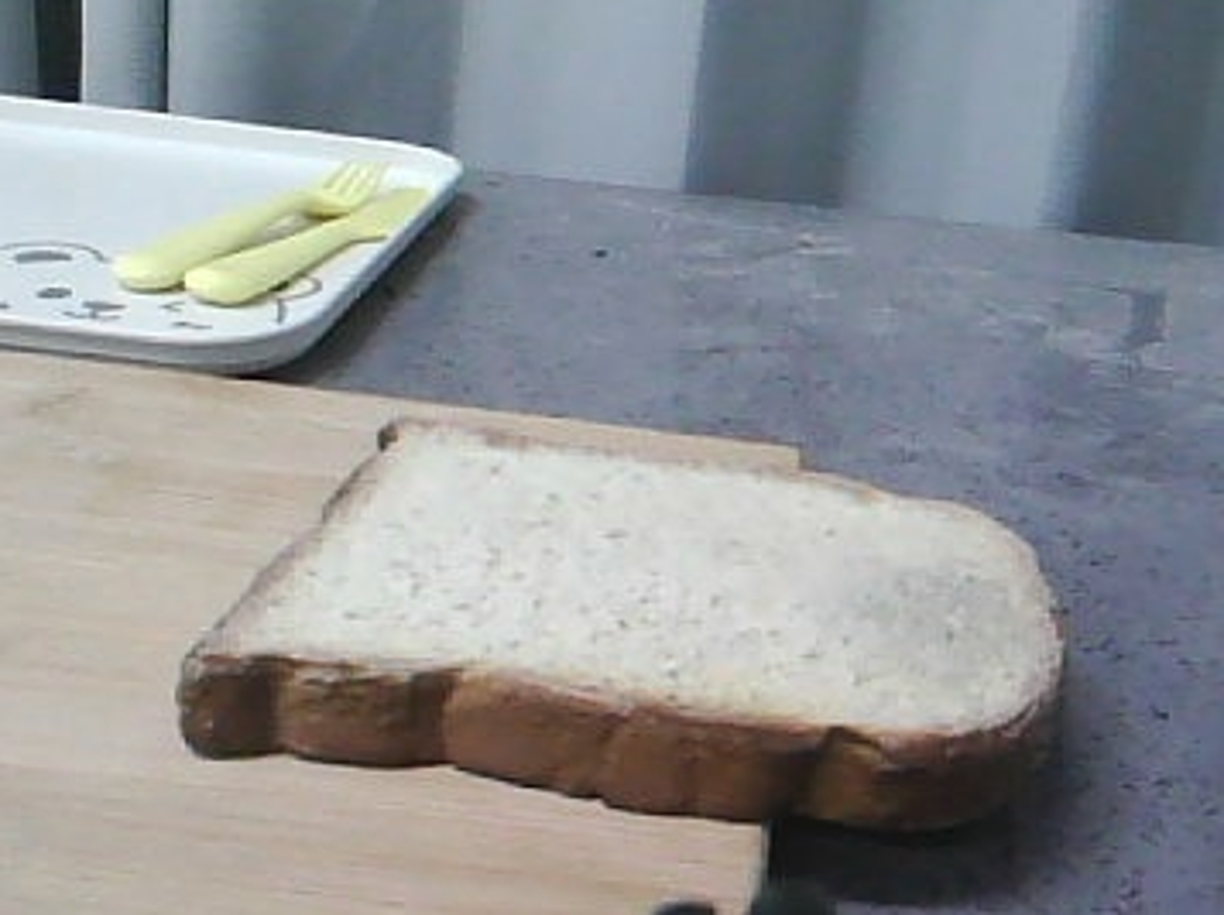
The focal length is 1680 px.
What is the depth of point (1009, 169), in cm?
74.3
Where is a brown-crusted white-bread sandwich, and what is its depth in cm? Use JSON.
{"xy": [738, 642], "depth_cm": 28.2}
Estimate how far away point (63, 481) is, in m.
0.352
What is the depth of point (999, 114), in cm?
73.6
